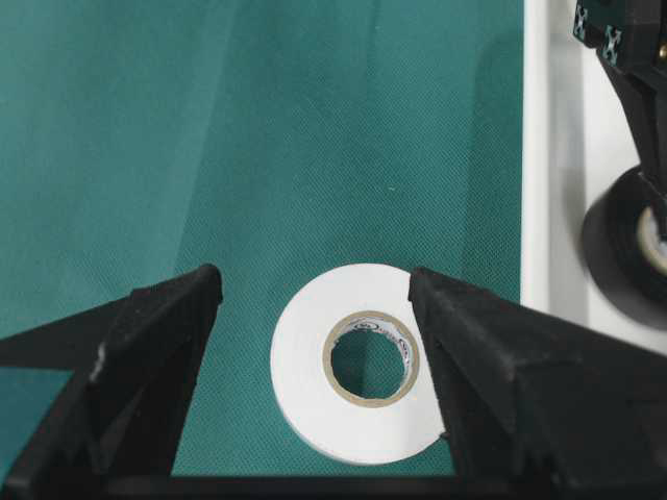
- the spot at (x=493, y=379) distance to camera: 10.2 cm.
- the spot at (x=480, y=316) distance to camera: 11.2 cm.
- the spot at (x=336, y=17) ↔ the spot at (x=183, y=445) distance: 21.2 cm.
- camera-to-spot at (x=19, y=351) distance: 9.4 cm.
- the spot at (x=336, y=17) observed depth: 33.2 cm.
- the spot at (x=40, y=299) depth estimate: 27.4 cm.
- the spot at (x=183, y=445) depth value: 25.7 cm.
- the spot at (x=218, y=445) camera depth: 25.8 cm.
